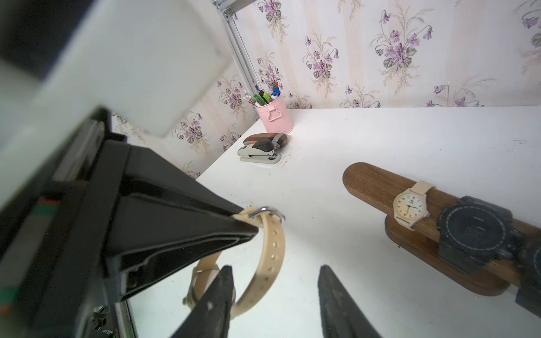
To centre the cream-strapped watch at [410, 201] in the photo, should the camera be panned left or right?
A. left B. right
B
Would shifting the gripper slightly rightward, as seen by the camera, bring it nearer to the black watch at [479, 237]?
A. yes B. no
A
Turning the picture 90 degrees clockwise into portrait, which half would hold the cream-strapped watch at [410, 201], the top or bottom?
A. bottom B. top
A
